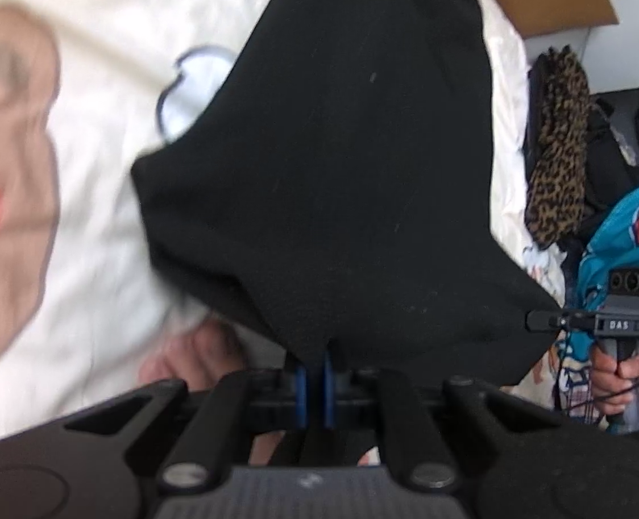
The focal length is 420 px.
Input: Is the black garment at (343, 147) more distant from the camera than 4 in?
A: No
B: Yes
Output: B: Yes
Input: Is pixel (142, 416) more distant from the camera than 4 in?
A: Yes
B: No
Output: B: No
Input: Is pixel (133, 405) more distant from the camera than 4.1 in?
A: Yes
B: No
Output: B: No
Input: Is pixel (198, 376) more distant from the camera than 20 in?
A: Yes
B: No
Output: B: No
